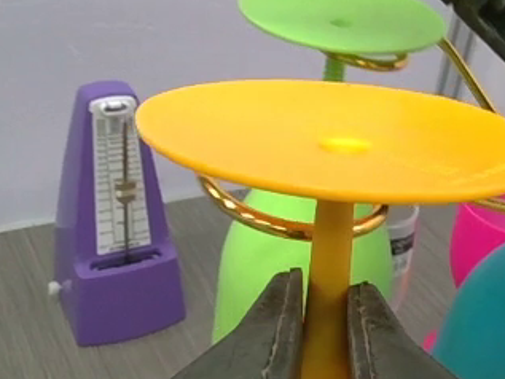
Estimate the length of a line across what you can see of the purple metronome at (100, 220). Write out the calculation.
Real size ≈ 19.0 cm
Endpoints: (73, 111), (131, 338)
Apparent size = √((131 - 73)² + (338 - 111)²) = 234 px
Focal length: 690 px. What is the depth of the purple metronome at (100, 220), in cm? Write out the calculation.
Distance from the camera = focal length × real size / apparent size = 690 × 19.0 / 234 = 56.0 cm
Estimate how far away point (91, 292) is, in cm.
53.8
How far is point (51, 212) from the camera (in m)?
0.766
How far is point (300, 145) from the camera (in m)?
0.123
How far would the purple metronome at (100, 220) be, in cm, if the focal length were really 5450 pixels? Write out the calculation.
Distance from the camera = focal length × real size / apparent size = 5450 × 19.0 / 234 = 442.5 cm
